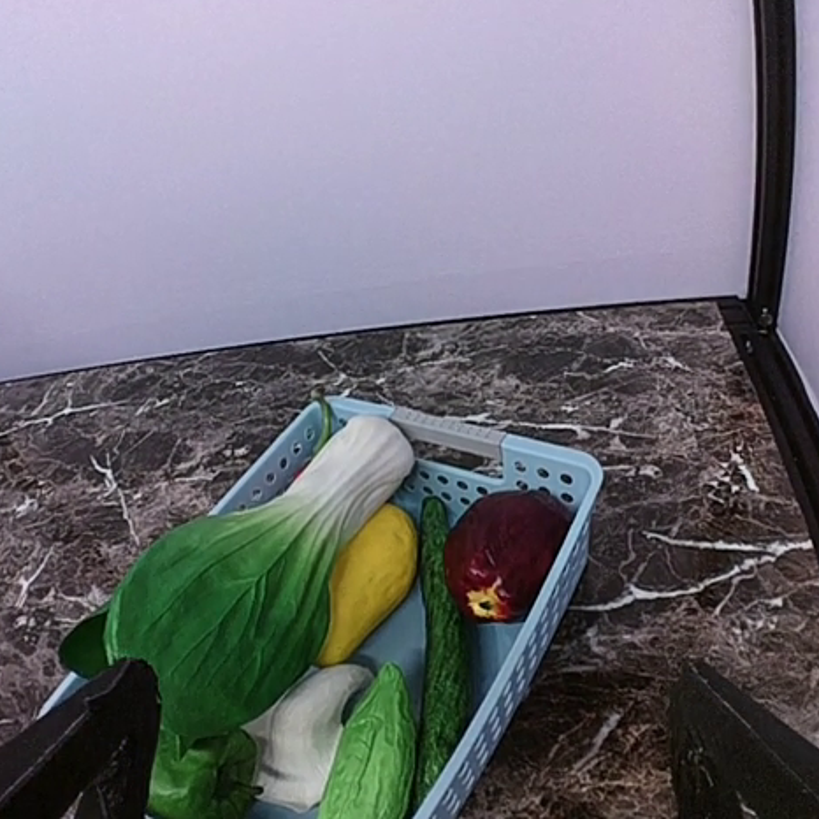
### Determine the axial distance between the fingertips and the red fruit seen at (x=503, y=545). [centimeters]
~18.1 cm

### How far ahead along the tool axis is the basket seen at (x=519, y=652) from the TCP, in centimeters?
~11.3 cm

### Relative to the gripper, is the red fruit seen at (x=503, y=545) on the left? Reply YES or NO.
NO

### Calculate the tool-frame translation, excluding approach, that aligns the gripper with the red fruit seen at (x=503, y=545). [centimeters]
right by 4.7 cm; down by 11.4 cm

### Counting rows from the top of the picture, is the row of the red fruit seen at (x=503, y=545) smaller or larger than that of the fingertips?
smaller

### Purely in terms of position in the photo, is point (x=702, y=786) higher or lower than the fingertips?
lower

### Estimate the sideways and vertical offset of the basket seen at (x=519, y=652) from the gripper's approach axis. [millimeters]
right by 47 mm; down by 121 mm

